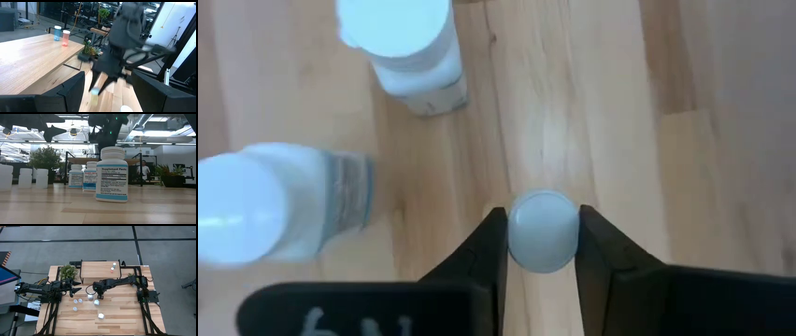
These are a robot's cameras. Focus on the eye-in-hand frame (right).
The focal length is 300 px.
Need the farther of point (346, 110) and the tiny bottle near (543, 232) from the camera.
In this photo, of point (346, 110) and the tiny bottle near (543, 232), the more distant one is point (346, 110).
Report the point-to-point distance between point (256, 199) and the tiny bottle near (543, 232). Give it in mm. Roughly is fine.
The estimated distance from the tiny bottle near (543, 232) to point (256, 199) is 100 mm.
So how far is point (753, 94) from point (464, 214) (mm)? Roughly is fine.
The segment joining point (753, 94) and point (464, 214) has a length of 210 mm.
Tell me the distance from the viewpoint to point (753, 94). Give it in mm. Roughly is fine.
Looking through the camera, point (753, 94) is about 203 mm away.
